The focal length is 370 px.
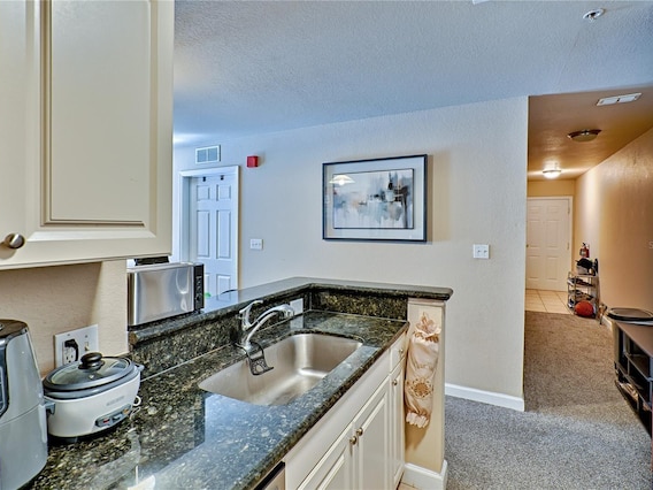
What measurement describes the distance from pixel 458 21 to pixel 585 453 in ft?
8.38

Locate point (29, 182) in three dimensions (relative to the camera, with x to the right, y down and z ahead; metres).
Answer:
(-0.53, -0.11, 0.65)

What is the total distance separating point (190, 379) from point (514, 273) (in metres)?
2.50

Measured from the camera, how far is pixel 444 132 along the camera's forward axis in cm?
305

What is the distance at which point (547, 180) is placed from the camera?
24.5 ft

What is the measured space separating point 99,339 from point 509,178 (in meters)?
2.82

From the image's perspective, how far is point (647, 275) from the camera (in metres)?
3.70

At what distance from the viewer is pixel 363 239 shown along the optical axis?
338cm

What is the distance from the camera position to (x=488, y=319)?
2.94 m

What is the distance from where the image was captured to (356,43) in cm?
200

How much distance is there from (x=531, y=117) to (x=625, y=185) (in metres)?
2.13

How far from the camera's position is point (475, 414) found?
272cm

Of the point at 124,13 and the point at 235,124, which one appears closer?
the point at 124,13

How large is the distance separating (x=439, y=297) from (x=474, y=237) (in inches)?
52.9

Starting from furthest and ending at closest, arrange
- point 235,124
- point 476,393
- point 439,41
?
point 235,124, point 476,393, point 439,41

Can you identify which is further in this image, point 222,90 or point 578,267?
point 578,267

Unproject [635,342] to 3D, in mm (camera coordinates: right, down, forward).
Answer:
(2105, 663, 2541)

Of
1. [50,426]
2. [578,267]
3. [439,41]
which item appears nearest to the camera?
[50,426]

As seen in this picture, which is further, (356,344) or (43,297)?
(356,344)

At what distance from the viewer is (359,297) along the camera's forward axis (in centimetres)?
206

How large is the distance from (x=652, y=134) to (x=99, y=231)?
4.85m

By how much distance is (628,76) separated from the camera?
243 centimetres

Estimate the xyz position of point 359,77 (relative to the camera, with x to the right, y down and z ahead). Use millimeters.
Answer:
(217, -1110, 2448)
